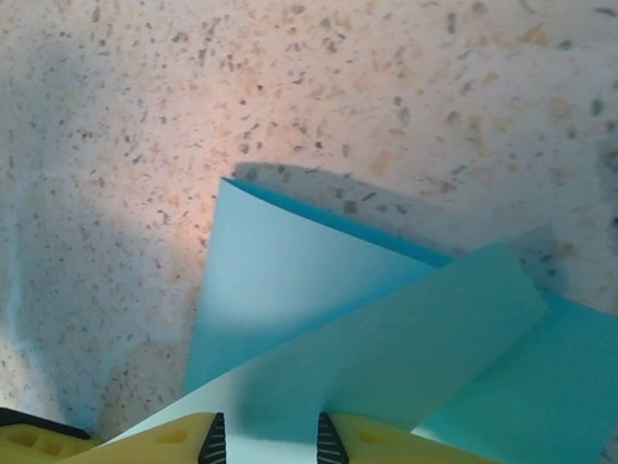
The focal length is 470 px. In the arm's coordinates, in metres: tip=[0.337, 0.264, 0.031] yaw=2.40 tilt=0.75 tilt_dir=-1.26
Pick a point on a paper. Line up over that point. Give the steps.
Paper: pixel (299, 293)
Going straight down, the gripper lands at: (315, 409)
Offset right in the picture ~ -0.007 m
Offset up in the picture ~ 0.024 m
Picture right, in the arm's axes = (cos(yaw), sin(yaw)) = (cos(2.40), sin(2.40)) = (-0.737, 0.675)
Picture up, in the arm's axes = (-sin(yaw), cos(yaw)) = (-0.675, -0.737)
Move = offset right * picture right + offset up * picture up = -0.007 * (-0.737, 0.675) + 0.024 * (-0.675, -0.737) = (-0.011, -0.022) m
Target = tip + move = (0.337, 0.264) + (-0.011, -0.022) = (0.326, 0.242) m
Length of the move = sqrt((-0.011)**2 + (-0.022)**2) = 0.025 m
Lined up before moving (within 0.02 m)? 0.025 >= 0.02, so no
